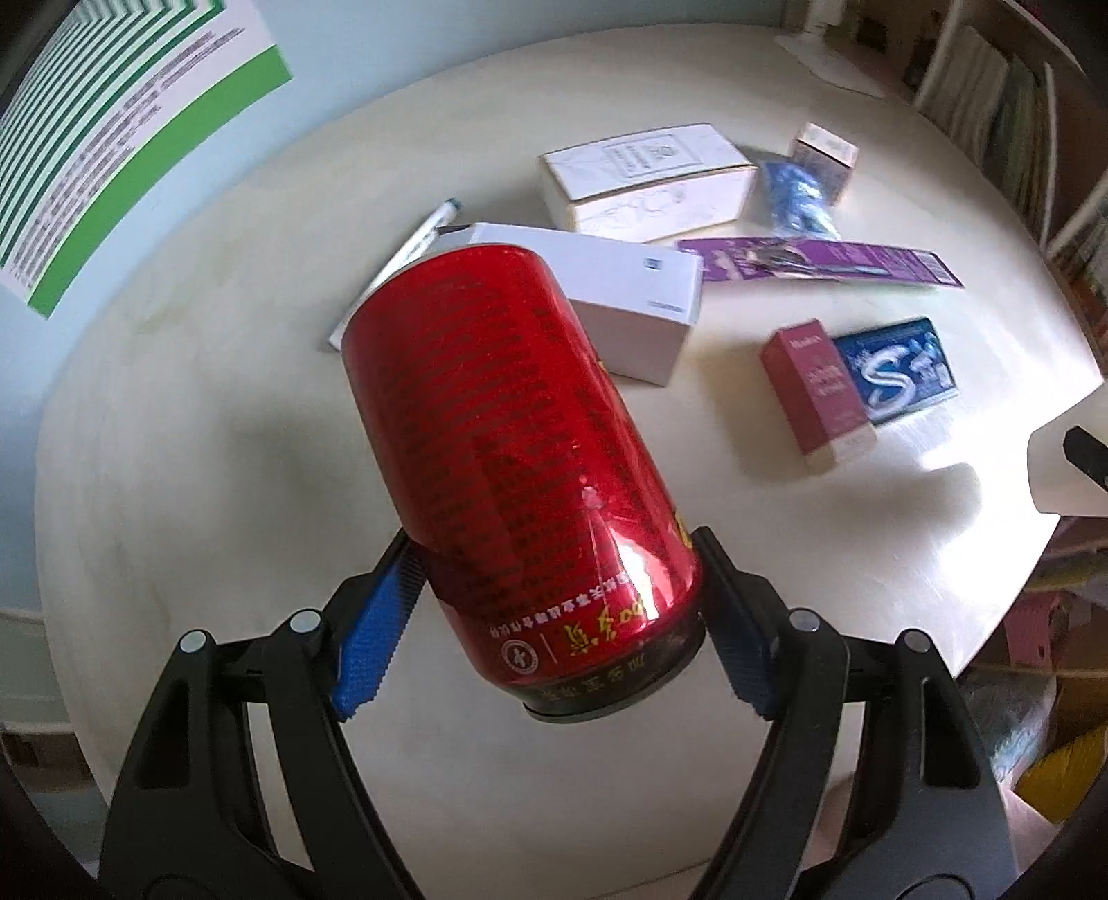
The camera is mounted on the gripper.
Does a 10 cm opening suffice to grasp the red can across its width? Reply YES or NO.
YES
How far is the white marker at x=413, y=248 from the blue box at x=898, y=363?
29.5 cm or so.
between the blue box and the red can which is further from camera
The blue box.
